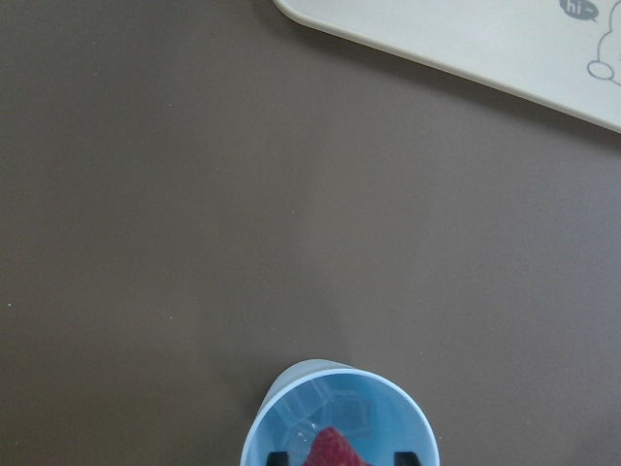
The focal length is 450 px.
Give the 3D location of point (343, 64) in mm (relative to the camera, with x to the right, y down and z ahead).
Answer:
(20, -104, 274)

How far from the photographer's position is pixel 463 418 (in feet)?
0.857

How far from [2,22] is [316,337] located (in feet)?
0.822

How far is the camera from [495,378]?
0.266 m

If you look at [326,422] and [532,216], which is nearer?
[326,422]

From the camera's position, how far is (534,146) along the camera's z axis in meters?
0.284

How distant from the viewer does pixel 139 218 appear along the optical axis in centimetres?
25.0

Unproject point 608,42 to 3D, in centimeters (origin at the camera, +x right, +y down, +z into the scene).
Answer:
(19.8, -12.8, 29.7)

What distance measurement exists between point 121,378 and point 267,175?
136 mm

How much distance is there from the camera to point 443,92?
28.0 centimetres

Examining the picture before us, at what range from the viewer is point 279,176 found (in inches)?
10.34

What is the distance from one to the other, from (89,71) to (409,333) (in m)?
0.236

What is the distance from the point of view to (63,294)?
241mm

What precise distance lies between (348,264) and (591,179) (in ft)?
0.548

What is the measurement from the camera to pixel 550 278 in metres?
0.277

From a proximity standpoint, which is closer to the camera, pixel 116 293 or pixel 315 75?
pixel 116 293

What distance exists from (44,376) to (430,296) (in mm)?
216

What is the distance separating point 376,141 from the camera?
0.892 feet

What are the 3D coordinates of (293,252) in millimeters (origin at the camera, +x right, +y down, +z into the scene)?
(-10, 10, 259)

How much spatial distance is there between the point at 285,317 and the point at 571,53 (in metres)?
0.250

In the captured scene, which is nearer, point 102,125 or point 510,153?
point 102,125
